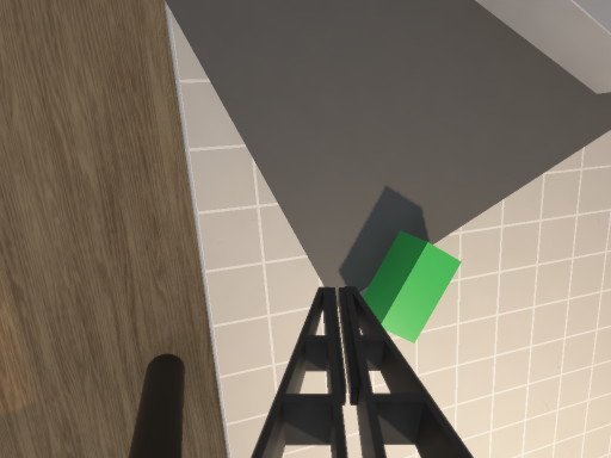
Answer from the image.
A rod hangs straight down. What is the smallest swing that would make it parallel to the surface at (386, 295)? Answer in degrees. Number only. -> 0
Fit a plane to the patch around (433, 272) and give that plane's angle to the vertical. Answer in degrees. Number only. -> 90
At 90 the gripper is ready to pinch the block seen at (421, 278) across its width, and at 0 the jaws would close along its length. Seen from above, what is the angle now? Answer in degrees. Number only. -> 59
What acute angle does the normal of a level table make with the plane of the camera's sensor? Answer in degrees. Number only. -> 70
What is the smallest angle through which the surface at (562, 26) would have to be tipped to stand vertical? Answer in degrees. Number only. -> 0
